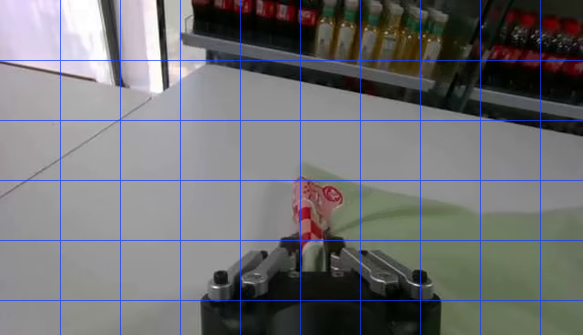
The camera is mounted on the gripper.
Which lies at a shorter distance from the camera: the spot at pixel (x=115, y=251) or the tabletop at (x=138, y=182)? the spot at pixel (x=115, y=251)
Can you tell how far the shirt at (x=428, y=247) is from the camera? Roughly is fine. around 26 centimeters
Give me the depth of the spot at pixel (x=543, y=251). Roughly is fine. around 28 centimeters
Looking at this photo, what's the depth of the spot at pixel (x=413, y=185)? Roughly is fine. around 34 centimeters
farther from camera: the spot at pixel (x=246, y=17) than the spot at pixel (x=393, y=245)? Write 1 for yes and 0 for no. 1
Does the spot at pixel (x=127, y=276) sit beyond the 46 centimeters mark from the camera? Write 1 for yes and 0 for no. 0
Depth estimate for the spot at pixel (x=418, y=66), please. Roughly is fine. around 103 centimeters
